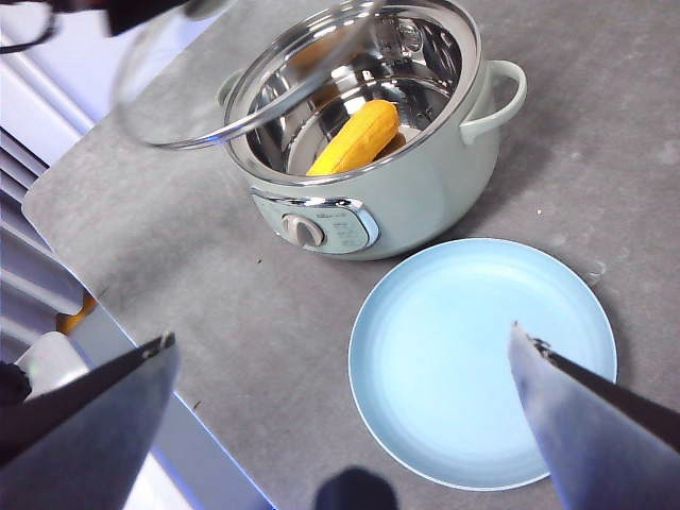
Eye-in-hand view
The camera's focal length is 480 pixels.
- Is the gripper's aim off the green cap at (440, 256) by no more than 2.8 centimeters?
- green cap not found
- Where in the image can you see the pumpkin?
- no pumpkin in view
